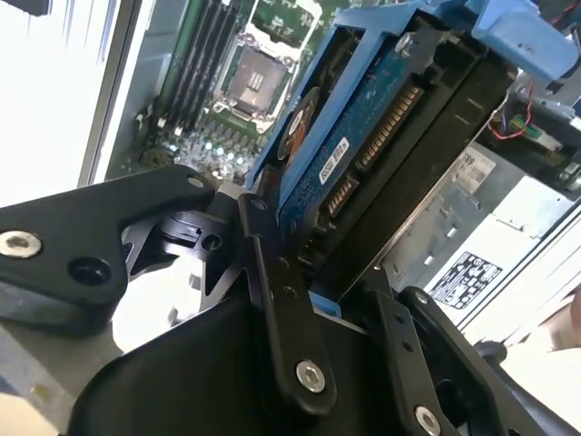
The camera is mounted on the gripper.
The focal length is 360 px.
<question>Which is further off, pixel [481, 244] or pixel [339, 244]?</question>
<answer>Pixel [481, 244]</answer>
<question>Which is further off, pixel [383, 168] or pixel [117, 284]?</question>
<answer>Pixel [383, 168]</answer>
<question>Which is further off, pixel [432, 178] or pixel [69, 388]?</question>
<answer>Pixel [432, 178]</answer>
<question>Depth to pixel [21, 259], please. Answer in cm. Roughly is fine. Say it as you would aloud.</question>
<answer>Six centimetres</answer>
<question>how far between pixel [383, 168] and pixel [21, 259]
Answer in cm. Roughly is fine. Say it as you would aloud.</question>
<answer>Eight centimetres</answer>
